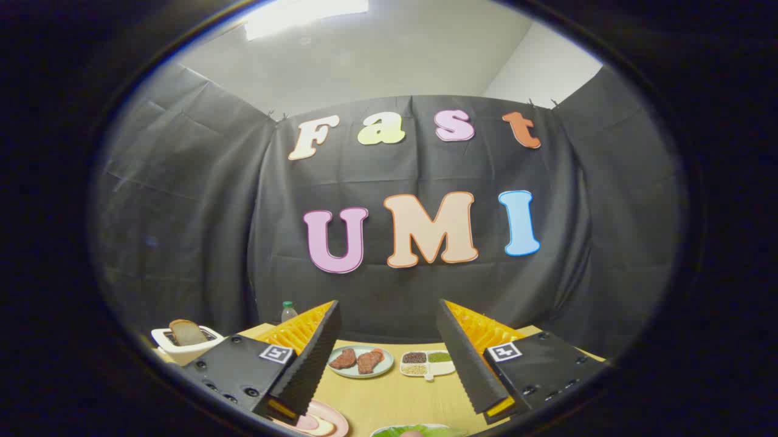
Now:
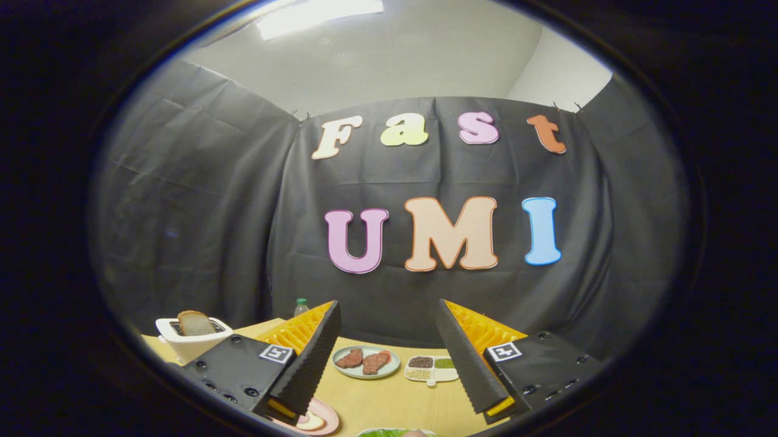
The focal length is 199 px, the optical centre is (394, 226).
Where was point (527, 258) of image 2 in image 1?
[507, 250]
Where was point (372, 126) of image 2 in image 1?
[349, 125]
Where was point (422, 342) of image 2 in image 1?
[412, 337]
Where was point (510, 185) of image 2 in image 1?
[486, 180]
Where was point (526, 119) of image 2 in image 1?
[501, 116]
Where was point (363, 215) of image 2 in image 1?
[343, 214]
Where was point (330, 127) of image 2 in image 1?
[307, 127]
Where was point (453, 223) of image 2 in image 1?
[432, 219]
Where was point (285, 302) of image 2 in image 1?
[271, 306]
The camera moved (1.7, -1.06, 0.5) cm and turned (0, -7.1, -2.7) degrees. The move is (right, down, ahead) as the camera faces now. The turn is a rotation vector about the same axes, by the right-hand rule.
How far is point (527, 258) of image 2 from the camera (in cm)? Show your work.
Same point in image 1: (507, 250)
Lens distortion: too large to triangulate
Estimated depth ≈ 58.5 cm
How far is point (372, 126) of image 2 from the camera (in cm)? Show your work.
Same point in image 1: (349, 125)
Lens distortion: too large to triangulate
Estimated depth ≈ 83.1 cm
